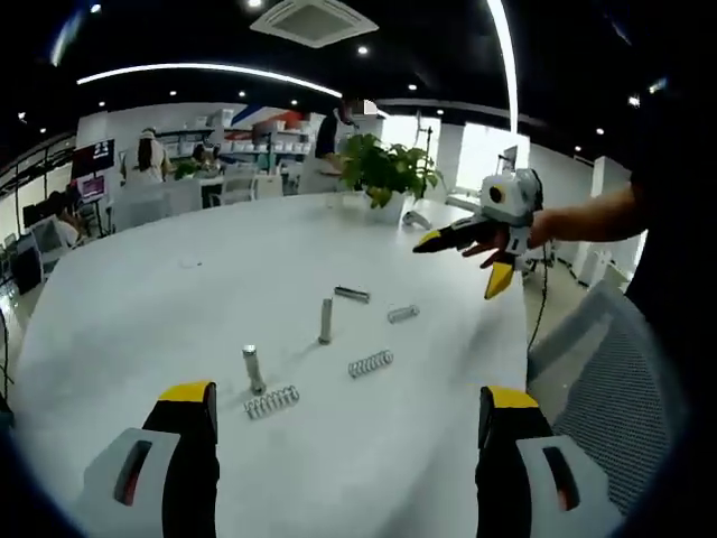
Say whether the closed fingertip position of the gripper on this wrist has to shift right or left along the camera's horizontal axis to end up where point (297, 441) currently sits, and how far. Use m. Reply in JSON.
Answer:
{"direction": "left", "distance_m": 0.051}

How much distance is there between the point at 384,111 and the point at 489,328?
5.940 m

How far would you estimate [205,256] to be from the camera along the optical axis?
1.484 ft

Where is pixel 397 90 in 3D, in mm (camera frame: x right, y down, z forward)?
(866, -3867, 3699)

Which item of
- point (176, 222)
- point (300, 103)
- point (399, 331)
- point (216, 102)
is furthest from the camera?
point (300, 103)

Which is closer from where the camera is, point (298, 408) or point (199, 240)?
point (298, 408)

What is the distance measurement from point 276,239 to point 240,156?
4.519 m

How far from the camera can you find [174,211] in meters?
0.828

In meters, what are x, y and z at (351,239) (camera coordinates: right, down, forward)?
(-0.011, -0.104, 0.636)

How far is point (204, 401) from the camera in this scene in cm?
7.3

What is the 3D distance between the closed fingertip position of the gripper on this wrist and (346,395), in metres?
0.108

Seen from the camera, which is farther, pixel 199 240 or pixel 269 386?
pixel 199 240

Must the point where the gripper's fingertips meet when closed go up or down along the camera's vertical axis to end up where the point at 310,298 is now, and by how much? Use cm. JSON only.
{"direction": "up", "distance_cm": 2.7}

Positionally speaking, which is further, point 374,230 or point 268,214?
point 268,214

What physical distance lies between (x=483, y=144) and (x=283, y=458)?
5439 millimetres

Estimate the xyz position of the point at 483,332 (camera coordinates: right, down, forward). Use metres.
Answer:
(0.194, 0.082, 0.315)

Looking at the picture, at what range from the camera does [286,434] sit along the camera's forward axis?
162 millimetres

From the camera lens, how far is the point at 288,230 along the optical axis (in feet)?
2.180

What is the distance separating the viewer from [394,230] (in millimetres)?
781

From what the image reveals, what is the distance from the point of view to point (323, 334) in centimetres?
27.6

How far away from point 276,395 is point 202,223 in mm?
729

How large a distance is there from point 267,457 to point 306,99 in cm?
590.6

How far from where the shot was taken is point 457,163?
433.7 cm

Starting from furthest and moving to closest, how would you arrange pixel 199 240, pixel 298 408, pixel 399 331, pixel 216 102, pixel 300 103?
pixel 300 103 → pixel 216 102 → pixel 199 240 → pixel 399 331 → pixel 298 408

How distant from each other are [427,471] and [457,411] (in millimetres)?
74

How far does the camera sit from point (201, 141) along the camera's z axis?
3.187m

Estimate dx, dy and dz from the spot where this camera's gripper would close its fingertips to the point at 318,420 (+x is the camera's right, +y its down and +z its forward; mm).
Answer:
(-35, 67, 63)
